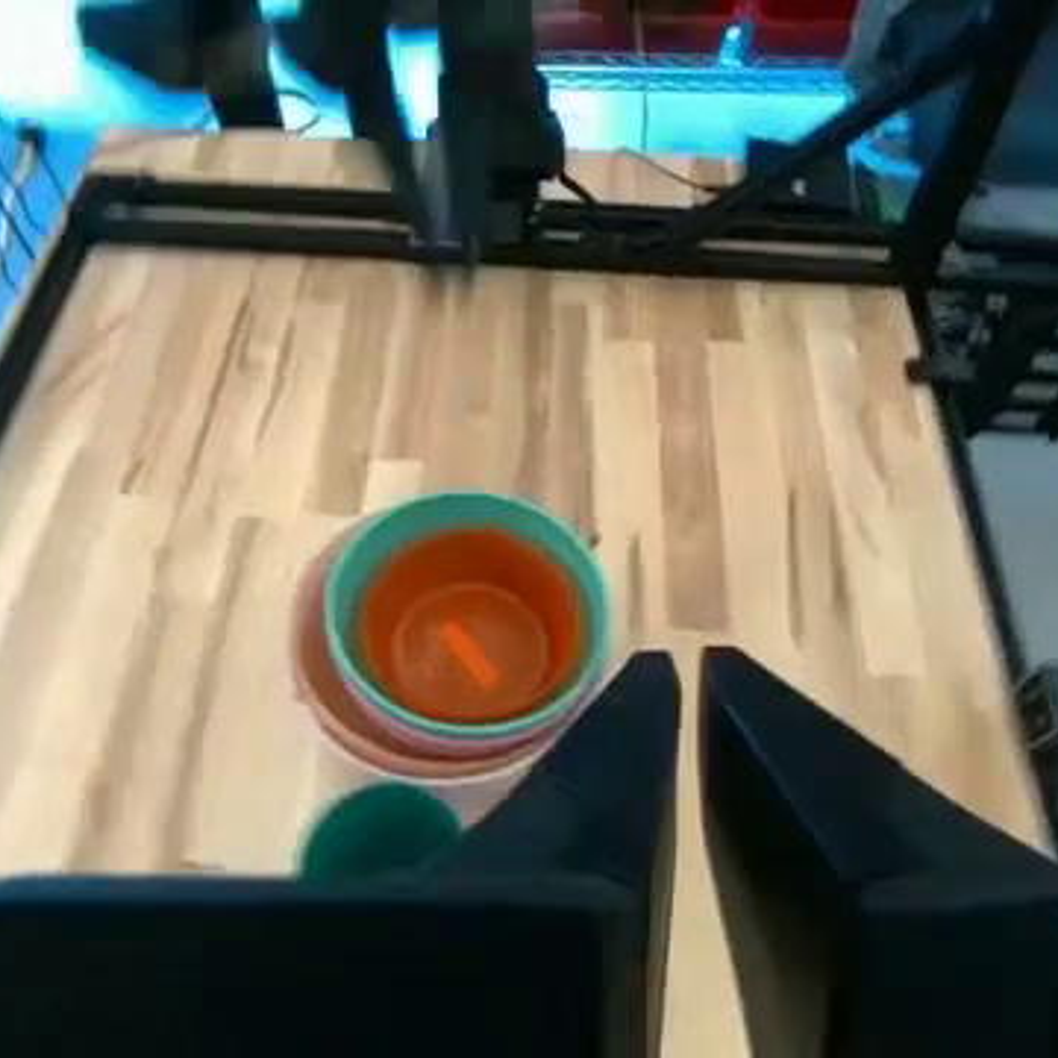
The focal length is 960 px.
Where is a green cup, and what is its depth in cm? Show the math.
Location: (386, 827)
Opposite edges: (303, 850), (451, 810)
Apparent size = √((451 − 303)² + (850 − 810)²) = 153 px
Physical size ≈ 7.1 cm
Depth = focal length × physical size ÷ apparent size = 960 × 7.1 ÷ 153 = 44.5 cm
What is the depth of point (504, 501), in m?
0.56
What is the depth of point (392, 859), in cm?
47.8
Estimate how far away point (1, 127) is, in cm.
218.0
